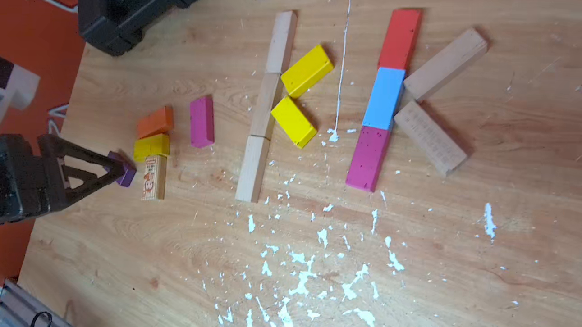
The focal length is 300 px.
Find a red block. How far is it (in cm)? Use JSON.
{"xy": [404, 26], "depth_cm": 31.6}
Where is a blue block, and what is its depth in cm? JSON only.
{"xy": [389, 77], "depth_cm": 31.4}
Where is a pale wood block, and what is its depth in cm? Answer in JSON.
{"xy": [443, 152], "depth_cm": 28.2}
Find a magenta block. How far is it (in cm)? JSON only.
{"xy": [371, 148], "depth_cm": 31.1}
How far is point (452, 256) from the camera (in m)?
0.281
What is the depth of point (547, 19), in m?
0.276
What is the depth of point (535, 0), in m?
0.282
